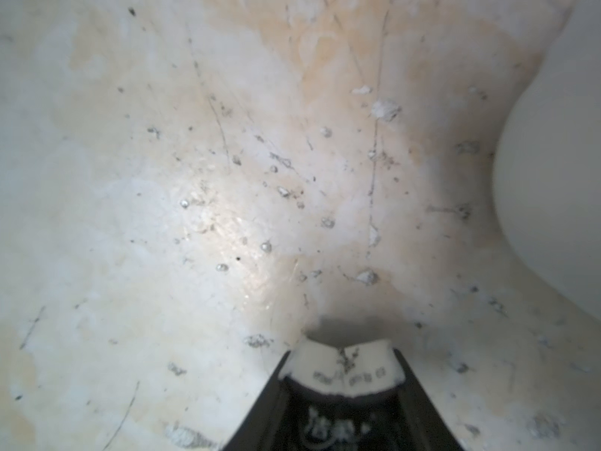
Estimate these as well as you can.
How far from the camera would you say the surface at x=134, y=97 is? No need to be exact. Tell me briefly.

Maybe 0.09 metres.

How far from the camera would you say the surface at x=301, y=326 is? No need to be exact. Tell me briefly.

Maybe 0.10 metres.

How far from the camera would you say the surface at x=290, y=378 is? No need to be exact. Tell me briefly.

Maybe 0.08 metres.

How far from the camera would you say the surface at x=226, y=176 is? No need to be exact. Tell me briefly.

Maybe 0.09 metres.

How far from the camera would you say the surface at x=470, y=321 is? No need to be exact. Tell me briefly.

Maybe 0.09 metres.

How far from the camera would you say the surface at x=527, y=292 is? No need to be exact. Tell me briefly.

Maybe 0.09 metres.

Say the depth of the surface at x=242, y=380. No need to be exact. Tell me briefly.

Close to 0.11 metres.

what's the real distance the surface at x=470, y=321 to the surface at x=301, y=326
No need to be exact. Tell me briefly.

Best guess: 0.07 metres.

